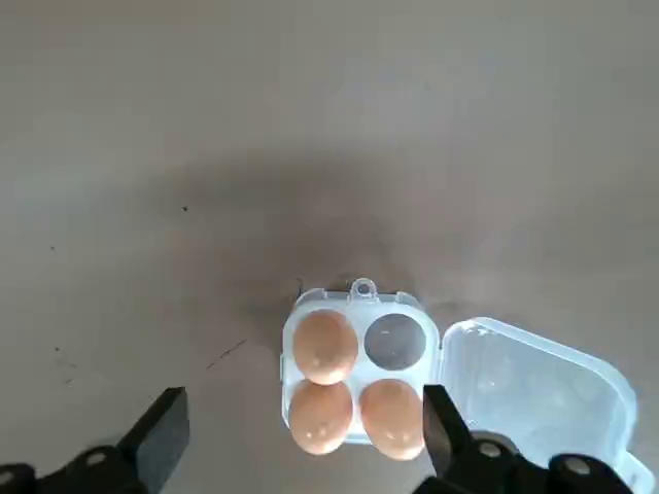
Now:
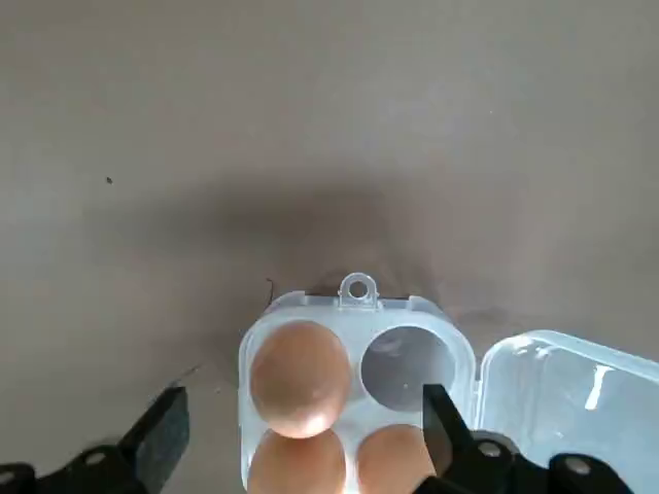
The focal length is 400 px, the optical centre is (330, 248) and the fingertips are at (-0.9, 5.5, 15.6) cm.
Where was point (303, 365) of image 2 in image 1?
[327, 339]
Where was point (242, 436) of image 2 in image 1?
[283, 387]
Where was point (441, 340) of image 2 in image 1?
[417, 322]
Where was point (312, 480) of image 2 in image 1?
[331, 413]
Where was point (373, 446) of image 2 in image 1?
[371, 392]
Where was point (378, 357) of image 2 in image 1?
[375, 333]
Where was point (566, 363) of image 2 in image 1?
[498, 340]
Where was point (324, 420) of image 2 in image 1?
[340, 375]
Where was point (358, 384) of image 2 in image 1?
[362, 352]
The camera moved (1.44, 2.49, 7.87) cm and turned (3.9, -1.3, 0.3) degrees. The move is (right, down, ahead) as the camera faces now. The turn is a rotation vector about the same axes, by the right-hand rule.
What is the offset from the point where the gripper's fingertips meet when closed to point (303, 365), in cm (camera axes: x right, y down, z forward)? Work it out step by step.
Same point in image 1: (327, 339)
Lens distortion: small
With the camera's turn undone = (327, 339) rotated by (-3.9, 1.3, -0.3) degrees = (337, 368)
Disparity in x = 337 - 303 = 34 px
Pixels from centre = 337 - 330 = 7 px
Depth = (focal length × move right - pixels from centre × move ahead) / disparity = (400 × 1.44 - 7 × 7.87) / 34 = (576 - 55.09) / 34 = 520.91 / 34 = 15.3 cm
Right of the camera = (x - centre x) × depth / focal length = (303 - 330) × 15.3 / 400 = -1.0 cm
Down from the camera = (y - centre y) × depth / focal length = (365 - 248) × 15.3 / 400 = 4.5 cm
Offset = (right, down, depth) - fingertips = (-1.0, 4.5, 15.3) - (-0.9, 5.5, 15.6) = (-0.1, -1.0, -0.3) cm
If I closed now, would that point be between the fingertips? maybe
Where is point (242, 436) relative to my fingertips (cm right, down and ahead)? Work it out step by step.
Same point in image 1: (283, 387)
Lens distortion: small
With the camera's turn undone = (283, 387) rotated by (-3.9, 1.3, -0.3) degrees = (292, 418)
Disparity in x = 292 - 242 = 50 px
Pixels from centre = 292 - 330 = -38 px
Depth = (focal length × move right - pixels from centre × move ahead) / disparity = (400 × 1.44 - (-38) × 7.87) / 50 = (576 - (-299.06)) / 50 = 875.06 / 50 = 17.5 cm
Right of the camera = (x - centre x) × depth / focal length = (242 - 330) × 17.5 / 400 = -3.9 cm
Down from the camera = (y - centre y) × depth / focal length = (436 - 248) × 17.5 / 400 = 8.2 cm
Offset = (right, down, depth) - fingertips = (-3.9, 8.2, 17.5) - (-0.9, 5.5, 15.6) = (-3.0, 2.7, 1.9) cm
If I closed now, would that point be between the fingertips? no
